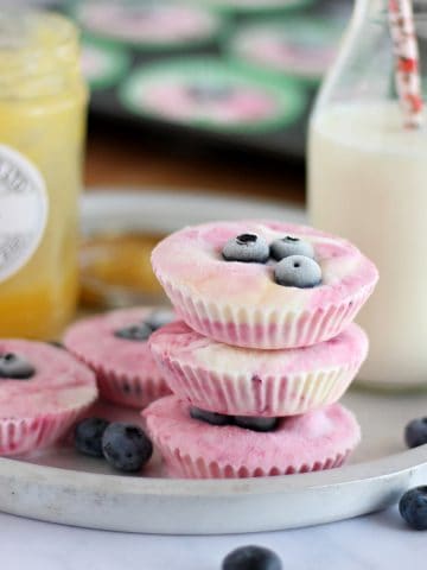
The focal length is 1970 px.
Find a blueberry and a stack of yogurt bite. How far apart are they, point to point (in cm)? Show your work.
Blueberry: pixel (126, 447), depth ≈ 62.4 cm
Stack of yogurt bite: pixel (257, 348), depth ≈ 59.5 cm
Offset in the image plane ≈ 5.2 cm
Depth offset = 62.4 - 59.5 = 2.9 cm
Total distance = √(offset in the image plane² + depth offset²) = √(5.2² + 2.9²) = 6.0 cm
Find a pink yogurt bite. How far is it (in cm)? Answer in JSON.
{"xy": [256, 289], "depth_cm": 58.7}
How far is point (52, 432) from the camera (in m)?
0.635
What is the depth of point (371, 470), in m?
0.603
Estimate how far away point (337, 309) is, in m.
0.593
